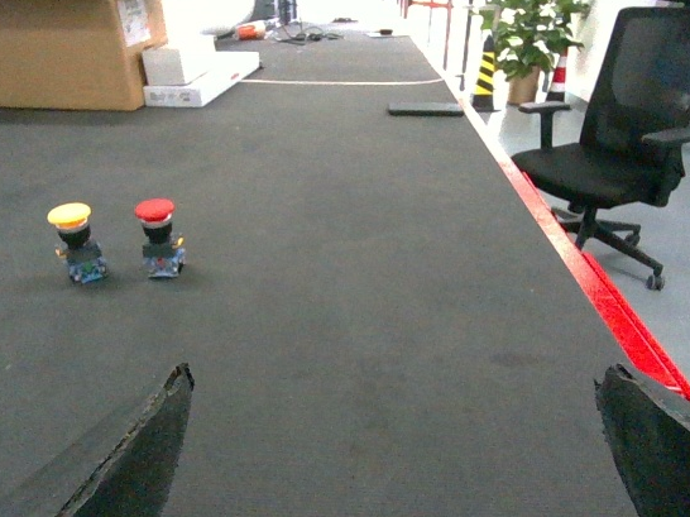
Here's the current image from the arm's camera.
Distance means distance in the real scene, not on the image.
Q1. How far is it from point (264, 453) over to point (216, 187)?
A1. Approx. 515 mm.

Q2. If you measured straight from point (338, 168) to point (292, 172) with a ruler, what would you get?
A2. Approx. 76 mm.

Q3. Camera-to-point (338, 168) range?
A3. Approx. 851 mm.

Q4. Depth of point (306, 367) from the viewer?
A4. Approx. 425 mm.

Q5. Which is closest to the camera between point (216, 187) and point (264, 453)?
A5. Point (264, 453).

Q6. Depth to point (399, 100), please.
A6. Approx. 1269 mm.

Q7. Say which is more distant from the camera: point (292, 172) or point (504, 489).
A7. Point (292, 172).

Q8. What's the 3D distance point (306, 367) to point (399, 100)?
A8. Approx. 989 mm.

